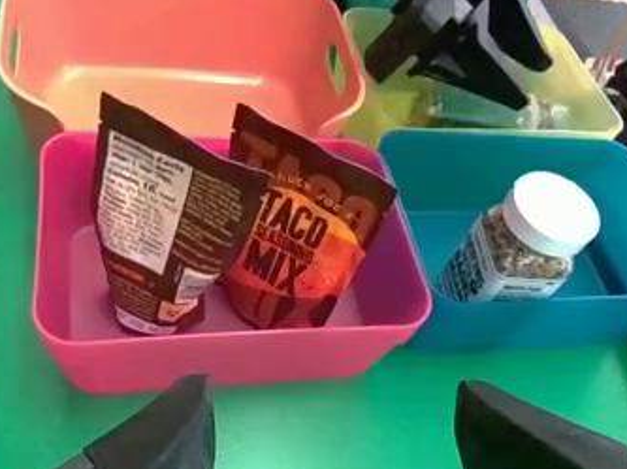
From the end effector fingertips to the blue bin @ (614,258) it is 38 cm.
